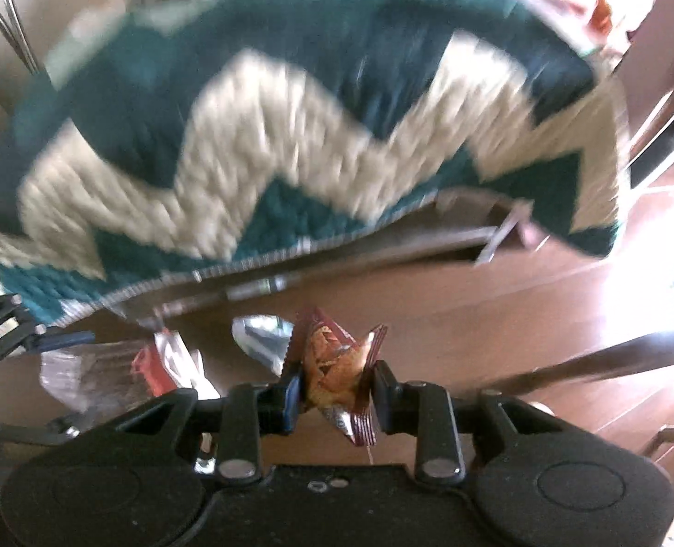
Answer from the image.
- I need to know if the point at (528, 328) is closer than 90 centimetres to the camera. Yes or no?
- Yes.
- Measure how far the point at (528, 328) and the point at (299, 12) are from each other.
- 54.3 centimetres.
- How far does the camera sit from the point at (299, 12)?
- 22.9 centimetres.
